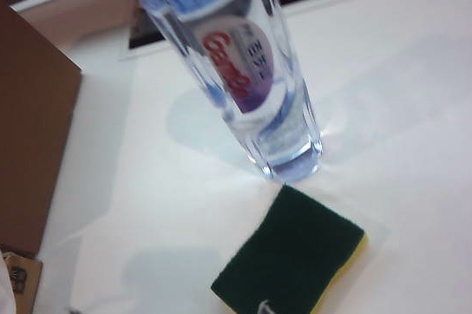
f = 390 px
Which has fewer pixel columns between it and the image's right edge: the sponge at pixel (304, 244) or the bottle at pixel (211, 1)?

the sponge

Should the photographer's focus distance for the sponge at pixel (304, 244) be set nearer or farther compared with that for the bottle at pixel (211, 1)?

farther

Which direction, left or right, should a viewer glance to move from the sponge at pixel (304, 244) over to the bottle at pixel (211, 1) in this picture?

left

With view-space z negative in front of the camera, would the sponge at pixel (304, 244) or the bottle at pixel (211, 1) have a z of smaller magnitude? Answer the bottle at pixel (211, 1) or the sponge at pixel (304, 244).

the bottle

